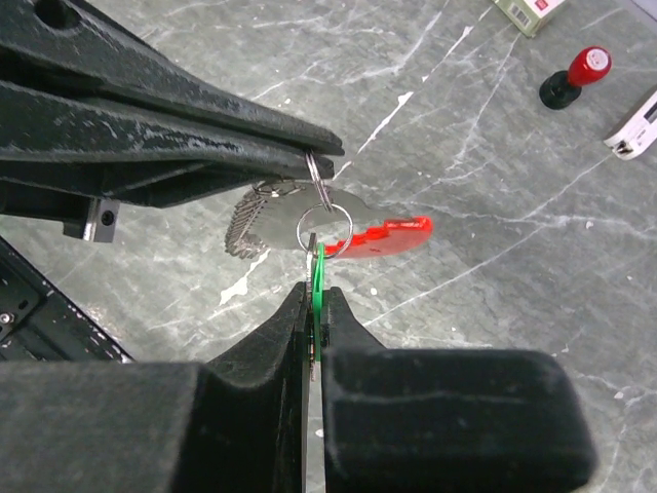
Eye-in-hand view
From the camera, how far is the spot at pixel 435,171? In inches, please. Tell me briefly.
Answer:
It's 18.3 inches away.
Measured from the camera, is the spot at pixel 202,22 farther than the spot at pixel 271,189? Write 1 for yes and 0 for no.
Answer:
1
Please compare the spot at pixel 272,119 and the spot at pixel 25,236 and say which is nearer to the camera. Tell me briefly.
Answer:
The spot at pixel 272,119 is the nearer one.
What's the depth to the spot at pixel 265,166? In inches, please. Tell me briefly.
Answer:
4.8 inches, roughly.
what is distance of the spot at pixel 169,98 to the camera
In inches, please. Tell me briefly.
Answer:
Its depth is about 4.3 inches.
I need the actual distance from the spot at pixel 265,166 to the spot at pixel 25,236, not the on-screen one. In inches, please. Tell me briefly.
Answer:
roughly 17.5 inches
